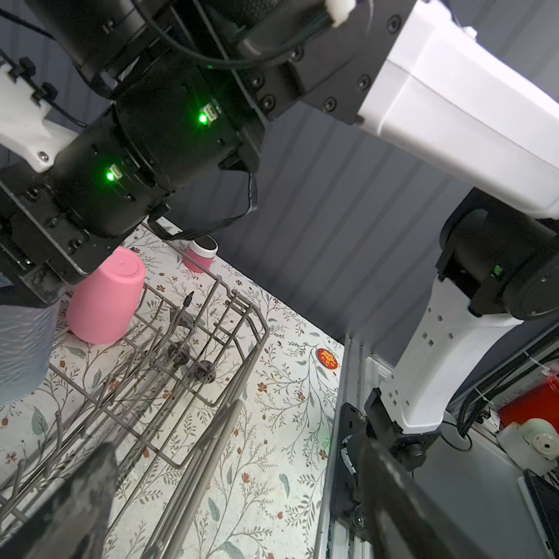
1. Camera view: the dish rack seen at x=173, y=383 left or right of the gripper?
left
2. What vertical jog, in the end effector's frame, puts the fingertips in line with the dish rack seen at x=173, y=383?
Down: 24.4 centimeters.
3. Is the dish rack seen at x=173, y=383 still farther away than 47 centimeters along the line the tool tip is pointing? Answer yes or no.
No.
